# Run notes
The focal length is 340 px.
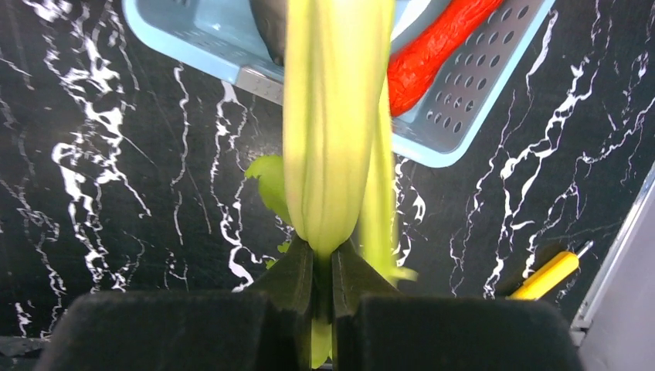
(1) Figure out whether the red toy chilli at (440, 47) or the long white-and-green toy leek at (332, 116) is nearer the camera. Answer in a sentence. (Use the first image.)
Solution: From the camera's viewpoint, the closer of the long white-and-green toy leek at (332, 116) and the red toy chilli at (440, 47) is the long white-and-green toy leek.
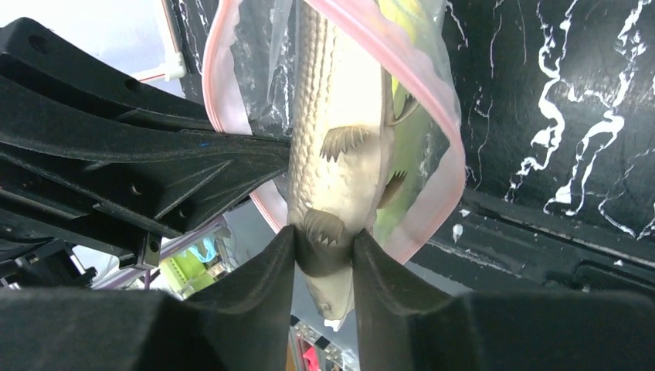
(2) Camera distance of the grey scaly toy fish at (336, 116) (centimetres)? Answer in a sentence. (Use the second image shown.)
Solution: The grey scaly toy fish at (336, 116) lies at roughly 12cm from the camera.
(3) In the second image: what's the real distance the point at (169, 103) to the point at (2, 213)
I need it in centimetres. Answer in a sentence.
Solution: The actual distance between the point at (169, 103) and the point at (2, 213) is close to 7cm.
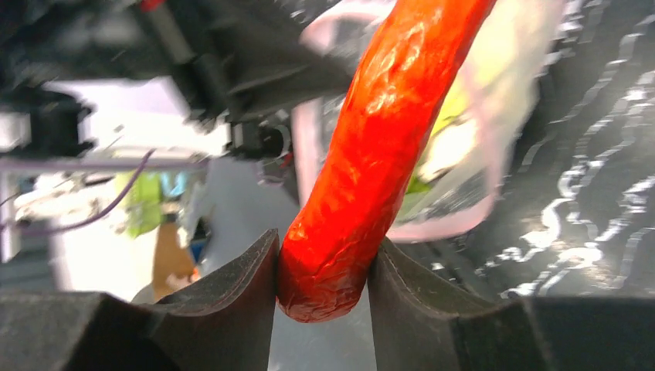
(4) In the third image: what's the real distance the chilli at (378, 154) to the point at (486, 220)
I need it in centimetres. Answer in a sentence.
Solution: The chilli at (378, 154) and the point at (486, 220) sit about 37cm from each other.
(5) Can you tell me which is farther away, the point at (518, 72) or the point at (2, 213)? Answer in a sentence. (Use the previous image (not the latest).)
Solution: Seen from the camera, of the point at (518, 72) and the point at (2, 213) the further one is the point at (518, 72).
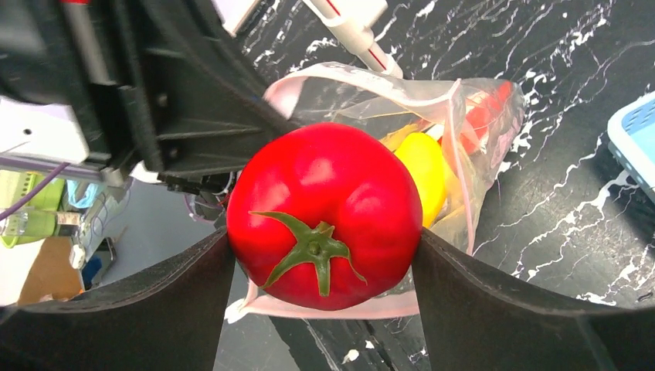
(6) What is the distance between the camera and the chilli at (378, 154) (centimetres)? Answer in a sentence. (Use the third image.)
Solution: From where the picture was taken, the chilli at (378, 154) is about 9cm away.
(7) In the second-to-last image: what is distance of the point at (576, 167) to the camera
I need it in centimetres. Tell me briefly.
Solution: The point at (576, 167) lies at roughly 34cm from the camera.
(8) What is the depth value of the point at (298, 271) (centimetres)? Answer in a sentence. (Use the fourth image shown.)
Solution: In camera coordinates, the point at (298, 271) has a depth of 12cm.
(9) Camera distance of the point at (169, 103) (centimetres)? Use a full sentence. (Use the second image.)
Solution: The distance between the camera and the point at (169, 103) comes out to 15cm.
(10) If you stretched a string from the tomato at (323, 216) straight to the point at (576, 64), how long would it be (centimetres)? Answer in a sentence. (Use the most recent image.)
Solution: Taking depth into account, the tomato at (323, 216) and the point at (576, 64) are 40cm apart.
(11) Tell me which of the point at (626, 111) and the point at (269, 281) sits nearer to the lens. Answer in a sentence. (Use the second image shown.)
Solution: Of the point at (626, 111) and the point at (269, 281), the one in front from the camera's view is the point at (269, 281).
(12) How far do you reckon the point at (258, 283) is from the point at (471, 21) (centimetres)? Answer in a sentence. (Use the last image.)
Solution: Measured in 3D, the distance from the point at (258, 283) to the point at (471, 21) is 45cm.
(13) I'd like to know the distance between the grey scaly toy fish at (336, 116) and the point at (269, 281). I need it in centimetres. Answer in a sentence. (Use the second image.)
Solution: In the real scene, the grey scaly toy fish at (336, 116) and the point at (269, 281) are separated by 6cm, point to point.
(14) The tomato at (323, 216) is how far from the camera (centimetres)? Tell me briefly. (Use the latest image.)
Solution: The depth of the tomato at (323, 216) is 12cm.
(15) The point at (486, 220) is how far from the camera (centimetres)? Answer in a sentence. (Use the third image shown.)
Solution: Along the camera's viewing axis, the point at (486, 220) is 41cm out.
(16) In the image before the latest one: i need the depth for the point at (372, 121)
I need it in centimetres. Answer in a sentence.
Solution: The distance between the lens and the point at (372, 121) is 9cm.
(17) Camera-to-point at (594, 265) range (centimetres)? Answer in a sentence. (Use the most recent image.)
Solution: The z-distance from the camera to the point at (594, 265) is 33cm.
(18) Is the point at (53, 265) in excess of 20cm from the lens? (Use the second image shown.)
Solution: Yes
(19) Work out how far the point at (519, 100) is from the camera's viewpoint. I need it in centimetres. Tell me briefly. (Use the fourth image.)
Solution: The point at (519, 100) is at a depth of 38cm.
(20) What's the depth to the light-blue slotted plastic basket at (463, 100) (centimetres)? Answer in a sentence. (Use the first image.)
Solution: Measured from the camera, the light-blue slotted plastic basket at (463, 100) is 22cm away.
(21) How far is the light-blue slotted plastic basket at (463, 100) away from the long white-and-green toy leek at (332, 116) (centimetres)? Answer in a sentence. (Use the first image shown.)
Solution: As the crow flies, the light-blue slotted plastic basket at (463, 100) to the long white-and-green toy leek at (332, 116) is 16cm.
